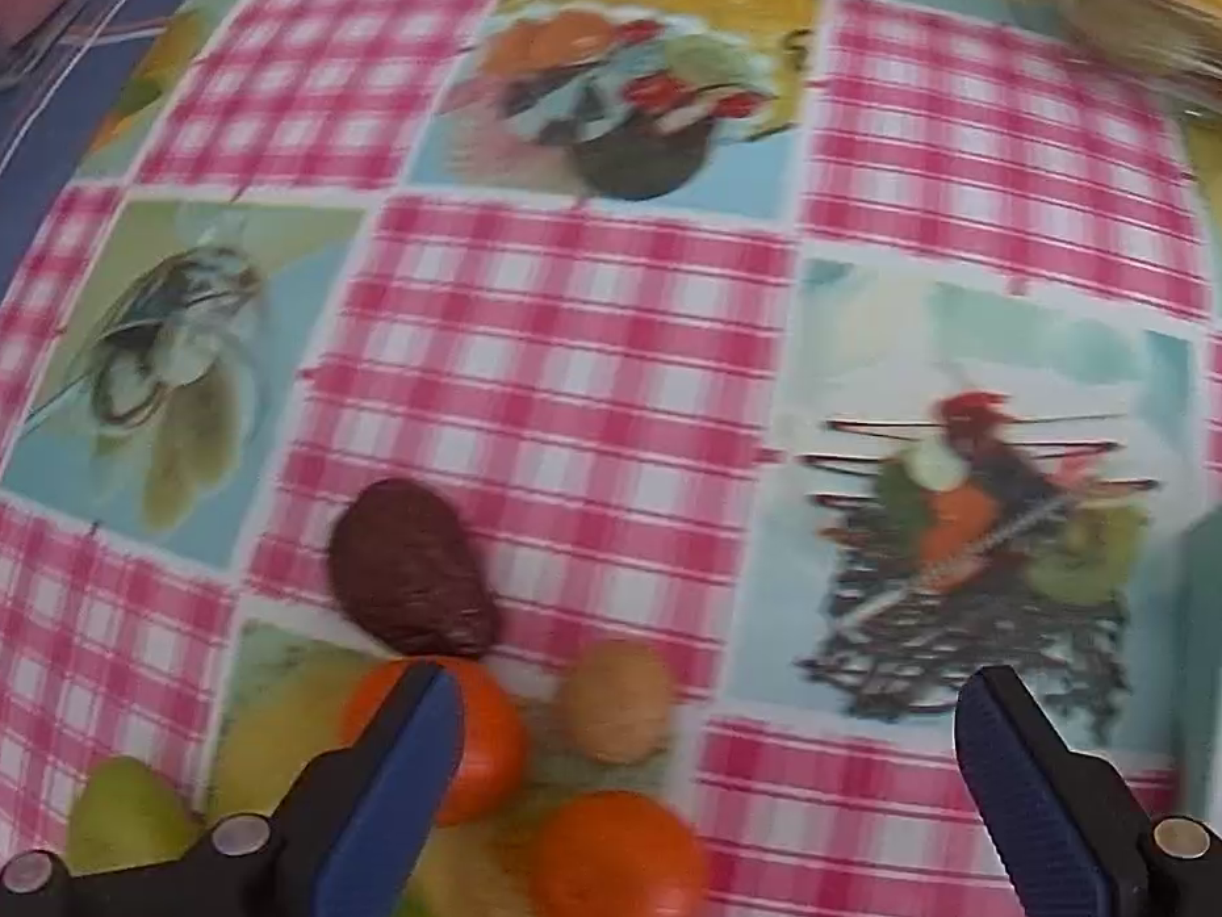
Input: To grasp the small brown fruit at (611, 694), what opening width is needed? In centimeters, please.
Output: Approx. 2.3 centimeters.
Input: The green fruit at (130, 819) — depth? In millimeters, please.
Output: Approx. 134 millimeters.
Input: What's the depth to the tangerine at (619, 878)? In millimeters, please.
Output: Approx. 135 millimeters.
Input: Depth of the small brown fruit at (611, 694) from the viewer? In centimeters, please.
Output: Approx. 15.5 centimeters.
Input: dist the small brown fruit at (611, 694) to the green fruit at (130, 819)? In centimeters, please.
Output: Approx. 11.8 centimeters.
